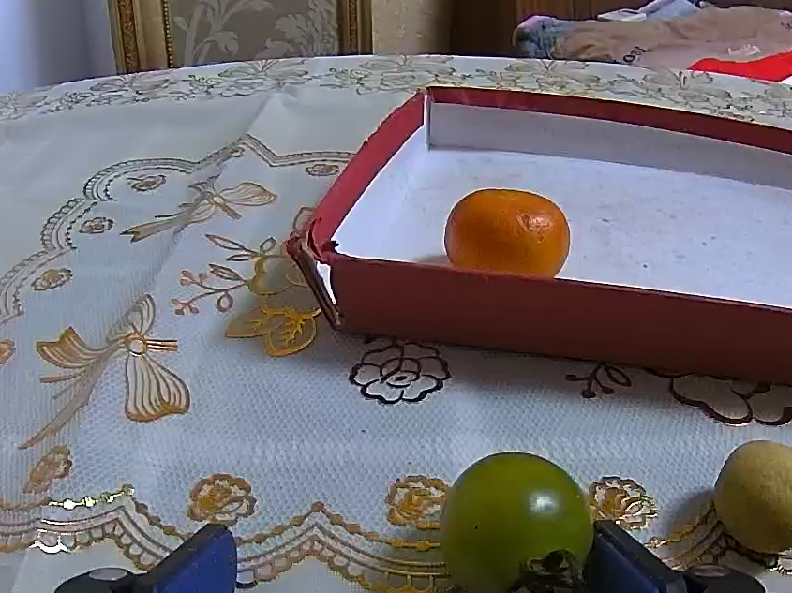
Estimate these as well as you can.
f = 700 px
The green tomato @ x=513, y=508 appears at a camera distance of 13.1 cm.
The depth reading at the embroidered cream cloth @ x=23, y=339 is 23.7 cm.
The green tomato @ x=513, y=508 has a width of 3.0 cm.
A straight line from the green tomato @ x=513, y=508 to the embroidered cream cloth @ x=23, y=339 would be 20.0 cm long.
